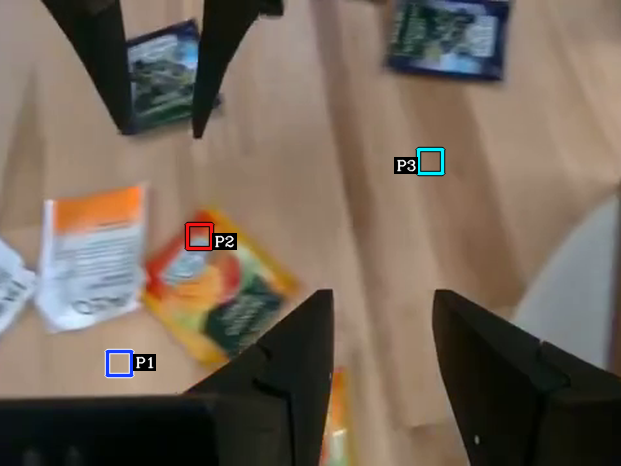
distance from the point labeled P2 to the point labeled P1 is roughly 82 millimetres
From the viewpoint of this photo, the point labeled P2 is 252 millimetres away.
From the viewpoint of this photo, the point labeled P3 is 249 millimetres away.
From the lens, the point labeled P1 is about 242 millimetres away.
